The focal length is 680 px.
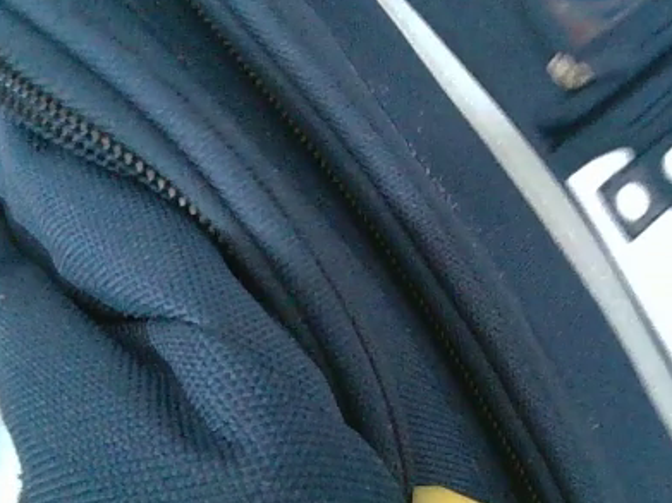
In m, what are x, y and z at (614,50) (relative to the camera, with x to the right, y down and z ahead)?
(0.153, -0.110, 0.362)

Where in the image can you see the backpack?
(356,215)

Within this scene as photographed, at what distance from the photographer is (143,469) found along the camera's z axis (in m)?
0.068

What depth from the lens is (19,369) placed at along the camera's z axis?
0.082 meters

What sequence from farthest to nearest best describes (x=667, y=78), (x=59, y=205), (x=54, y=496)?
(x=667, y=78), (x=59, y=205), (x=54, y=496)

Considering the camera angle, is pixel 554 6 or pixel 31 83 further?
pixel 554 6

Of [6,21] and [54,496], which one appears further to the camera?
[6,21]

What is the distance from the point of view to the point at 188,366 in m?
0.074

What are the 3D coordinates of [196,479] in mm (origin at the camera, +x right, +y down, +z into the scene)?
(-13, 22, 65)

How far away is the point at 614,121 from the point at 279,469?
0.336 m

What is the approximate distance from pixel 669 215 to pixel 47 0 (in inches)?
12.63

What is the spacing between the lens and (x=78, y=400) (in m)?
0.076

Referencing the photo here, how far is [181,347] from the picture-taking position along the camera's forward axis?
7.6 cm

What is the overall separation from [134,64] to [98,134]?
0.42 inches

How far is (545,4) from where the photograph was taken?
0.370 meters

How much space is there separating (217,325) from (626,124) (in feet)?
1.081

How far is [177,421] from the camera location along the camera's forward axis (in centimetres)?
7.1

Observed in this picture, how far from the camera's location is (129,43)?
9.5 centimetres
